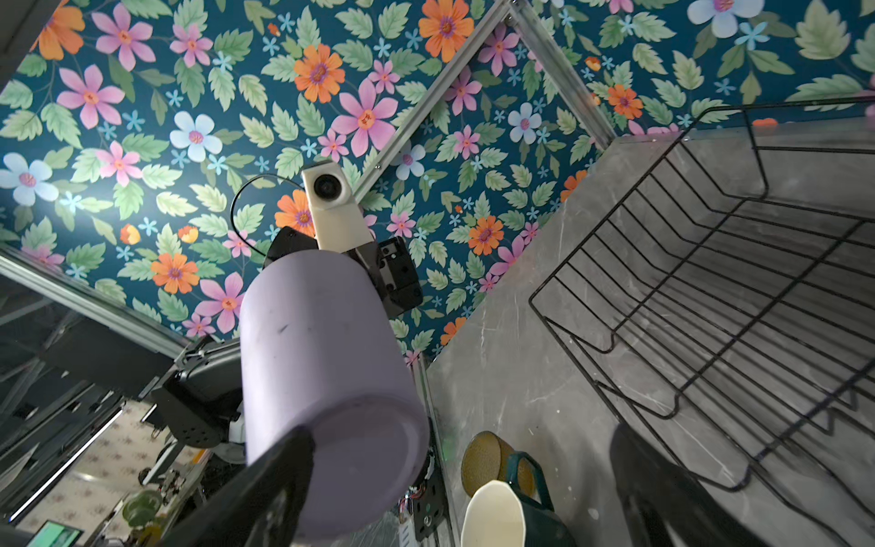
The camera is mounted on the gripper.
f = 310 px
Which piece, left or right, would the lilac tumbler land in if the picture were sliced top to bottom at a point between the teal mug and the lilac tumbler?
Left.
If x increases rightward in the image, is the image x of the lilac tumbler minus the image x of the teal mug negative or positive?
Negative.
